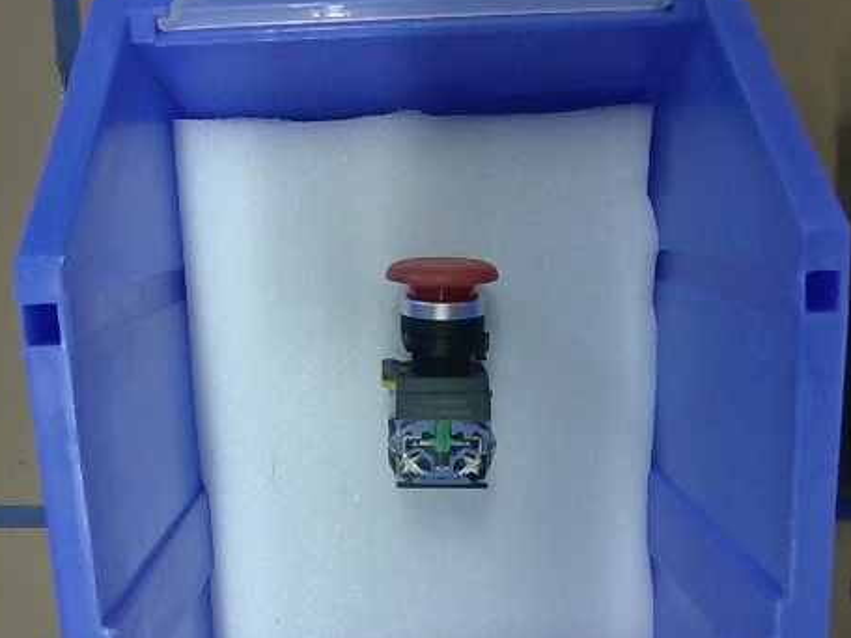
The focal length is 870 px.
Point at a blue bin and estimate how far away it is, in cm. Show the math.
Location: (751, 293)
Endpoints: (30, 383), (840, 367)
Span in the image = √((840 − 30)² + (383 − 367)²) = 810 px
Actual span ≈ 20.0 cm
Depth = focal length × actual span ÷ span in the image = 870 × 20.0 ÷ 810 = 21.5 cm
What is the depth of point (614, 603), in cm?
34.0
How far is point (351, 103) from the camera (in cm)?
30.3
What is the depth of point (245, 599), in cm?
33.7
